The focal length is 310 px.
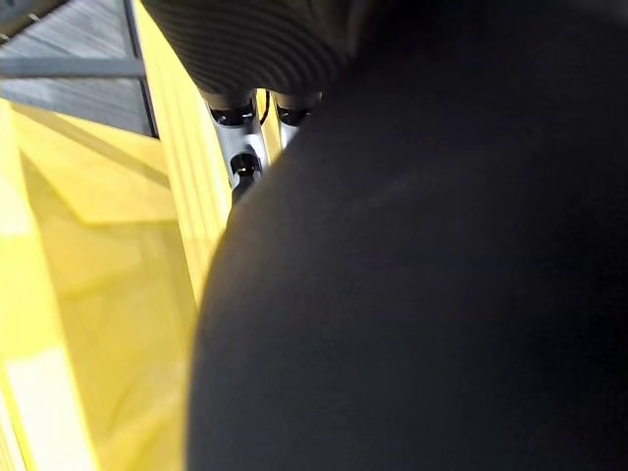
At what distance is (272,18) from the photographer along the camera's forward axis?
0.064 m

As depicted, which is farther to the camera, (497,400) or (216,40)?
(216,40)

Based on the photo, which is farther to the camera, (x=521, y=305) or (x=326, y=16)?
(x=326, y=16)

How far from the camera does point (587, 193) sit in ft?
0.129

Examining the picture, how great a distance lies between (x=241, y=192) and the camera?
11.6cm

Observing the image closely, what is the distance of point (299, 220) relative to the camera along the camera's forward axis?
56 millimetres

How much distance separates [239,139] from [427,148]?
84 millimetres

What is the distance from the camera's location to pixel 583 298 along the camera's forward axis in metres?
0.037

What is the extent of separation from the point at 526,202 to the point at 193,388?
0.066m

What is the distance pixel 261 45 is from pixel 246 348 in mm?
67

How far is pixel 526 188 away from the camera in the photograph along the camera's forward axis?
0.138 feet

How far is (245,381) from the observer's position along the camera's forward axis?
5.3 cm

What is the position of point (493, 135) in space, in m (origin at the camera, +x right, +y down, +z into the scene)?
(0.025, -0.017, 0.045)

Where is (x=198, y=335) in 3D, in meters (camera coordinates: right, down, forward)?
(-0.025, 0.017, 0.064)

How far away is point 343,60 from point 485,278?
0.061m

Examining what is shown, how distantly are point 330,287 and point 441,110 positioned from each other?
0.108 ft

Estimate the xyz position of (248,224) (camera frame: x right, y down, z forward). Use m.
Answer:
(-0.015, -0.006, 0.064)

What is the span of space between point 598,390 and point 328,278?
36 millimetres

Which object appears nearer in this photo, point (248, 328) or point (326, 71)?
point (248, 328)

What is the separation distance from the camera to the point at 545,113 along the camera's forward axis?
0.142 feet

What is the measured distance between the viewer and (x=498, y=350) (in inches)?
1.54
